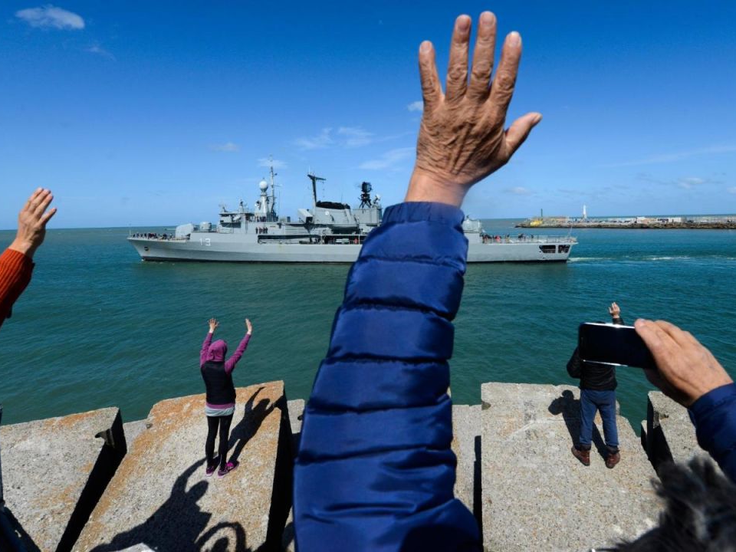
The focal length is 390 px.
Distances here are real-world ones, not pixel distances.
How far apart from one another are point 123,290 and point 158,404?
27.8 m

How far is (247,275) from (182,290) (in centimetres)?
673

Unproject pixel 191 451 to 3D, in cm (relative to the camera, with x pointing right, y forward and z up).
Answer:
(-224, 476, -223)

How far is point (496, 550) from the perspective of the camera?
361 cm

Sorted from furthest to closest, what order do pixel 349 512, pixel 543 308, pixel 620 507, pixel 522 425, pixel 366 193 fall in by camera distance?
pixel 366 193 → pixel 543 308 → pixel 522 425 → pixel 620 507 → pixel 349 512

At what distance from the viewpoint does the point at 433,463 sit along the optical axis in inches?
31.3

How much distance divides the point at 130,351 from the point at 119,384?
3.43 metres

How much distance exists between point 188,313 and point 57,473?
62.4 feet

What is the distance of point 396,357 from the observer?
0.80m

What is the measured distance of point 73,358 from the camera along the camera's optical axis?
15203mm

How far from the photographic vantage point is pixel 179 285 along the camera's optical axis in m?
30.1

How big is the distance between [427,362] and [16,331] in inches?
1019

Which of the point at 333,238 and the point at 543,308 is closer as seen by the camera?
the point at 543,308

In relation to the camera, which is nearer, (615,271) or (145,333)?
(145,333)

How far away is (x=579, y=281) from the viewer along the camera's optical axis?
32874 mm

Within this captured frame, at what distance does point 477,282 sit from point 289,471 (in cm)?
2802

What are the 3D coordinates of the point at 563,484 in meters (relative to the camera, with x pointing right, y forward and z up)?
(2.06, 4.35, -2.21)

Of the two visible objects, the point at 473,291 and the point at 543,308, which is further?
the point at 473,291

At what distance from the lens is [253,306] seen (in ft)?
76.6

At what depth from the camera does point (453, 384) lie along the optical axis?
12.9 metres

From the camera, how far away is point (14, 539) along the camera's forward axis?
7.67 feet

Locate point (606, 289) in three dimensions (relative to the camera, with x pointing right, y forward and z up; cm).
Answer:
(1709, 2983, -96)

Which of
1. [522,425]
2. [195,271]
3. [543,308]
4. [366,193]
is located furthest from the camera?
[366,193]
